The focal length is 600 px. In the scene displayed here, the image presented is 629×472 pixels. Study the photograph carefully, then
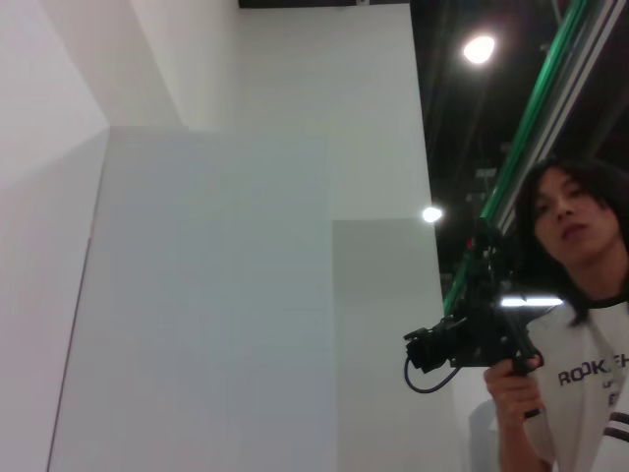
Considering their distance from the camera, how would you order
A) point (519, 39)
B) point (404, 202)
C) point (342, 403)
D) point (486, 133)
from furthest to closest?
point (486, 133) > point (519, 39) > point (404, 202) > point (342, 403)

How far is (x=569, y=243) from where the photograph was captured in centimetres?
107.4

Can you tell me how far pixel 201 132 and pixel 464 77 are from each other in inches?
142.71

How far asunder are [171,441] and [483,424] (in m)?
3.32

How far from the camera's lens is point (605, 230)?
104.9cm

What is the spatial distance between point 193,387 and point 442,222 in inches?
208.04

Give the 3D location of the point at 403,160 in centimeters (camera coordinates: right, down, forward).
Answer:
(36.0, -29.4, 226.0)

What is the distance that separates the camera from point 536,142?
141.48 inches

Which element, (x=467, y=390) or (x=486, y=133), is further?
(x=486, y=133)

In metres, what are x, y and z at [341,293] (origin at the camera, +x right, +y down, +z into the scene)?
(0.113, 0.185, 2.009)

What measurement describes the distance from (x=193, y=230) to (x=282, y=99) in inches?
59.85

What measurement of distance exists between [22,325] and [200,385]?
0.836 ft

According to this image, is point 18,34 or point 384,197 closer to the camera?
point 18,34

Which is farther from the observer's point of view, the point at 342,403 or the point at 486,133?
the point at 486,133

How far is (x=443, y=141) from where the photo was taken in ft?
16.28

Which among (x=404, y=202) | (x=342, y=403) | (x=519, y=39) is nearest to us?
(x=342, y=403)

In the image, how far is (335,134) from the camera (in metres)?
2.32

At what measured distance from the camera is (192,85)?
5.871ft

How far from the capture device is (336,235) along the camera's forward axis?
211.2 centimetres

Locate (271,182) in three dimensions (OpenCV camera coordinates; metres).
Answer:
(-0.063, -0.098, 1.040)

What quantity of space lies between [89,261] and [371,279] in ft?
3.98

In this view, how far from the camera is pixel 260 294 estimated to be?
94.2 cm

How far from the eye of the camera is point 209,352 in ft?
2.94
